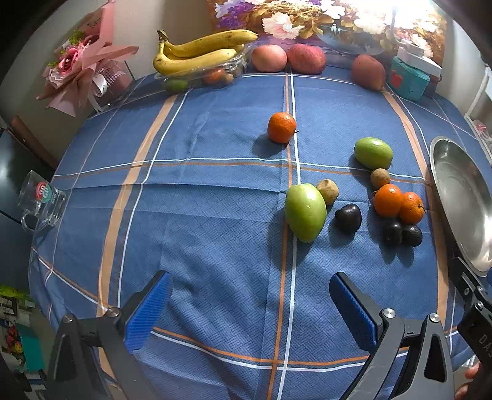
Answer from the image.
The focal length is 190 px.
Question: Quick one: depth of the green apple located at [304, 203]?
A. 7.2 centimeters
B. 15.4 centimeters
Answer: B

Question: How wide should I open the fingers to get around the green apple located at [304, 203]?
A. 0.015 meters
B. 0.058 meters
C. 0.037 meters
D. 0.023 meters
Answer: C

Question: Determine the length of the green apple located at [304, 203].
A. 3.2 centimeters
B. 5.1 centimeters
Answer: B

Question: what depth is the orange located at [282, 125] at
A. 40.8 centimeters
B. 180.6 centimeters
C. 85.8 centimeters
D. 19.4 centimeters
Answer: D

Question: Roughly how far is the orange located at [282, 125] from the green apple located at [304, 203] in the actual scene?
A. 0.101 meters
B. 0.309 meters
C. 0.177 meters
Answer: A

